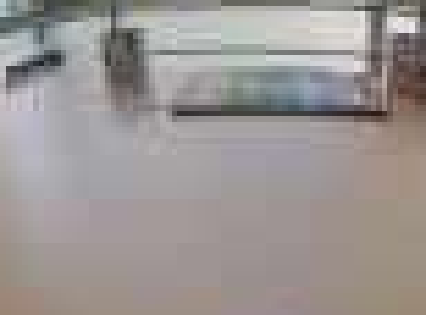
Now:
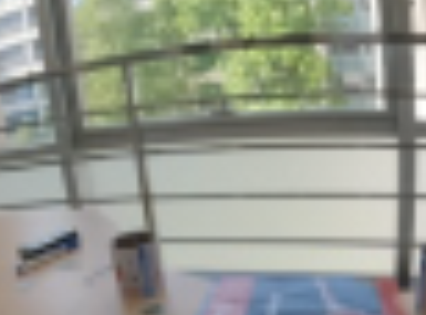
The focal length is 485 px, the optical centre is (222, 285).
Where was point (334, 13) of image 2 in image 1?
out of view
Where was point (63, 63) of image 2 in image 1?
out of view
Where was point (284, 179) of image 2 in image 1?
[256, 36]
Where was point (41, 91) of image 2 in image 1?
out of view
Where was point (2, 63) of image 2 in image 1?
out of view
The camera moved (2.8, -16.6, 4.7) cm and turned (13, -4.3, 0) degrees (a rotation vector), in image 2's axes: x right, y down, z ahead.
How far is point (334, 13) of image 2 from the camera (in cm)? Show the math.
Same point in image 1: out of view, so can't triangulate
Depth by eye ≈ 163.5 cm
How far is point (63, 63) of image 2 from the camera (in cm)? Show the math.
Same point in image 1: out of view, so can't triangulate
Depth by eye ≈ 202.1 cm
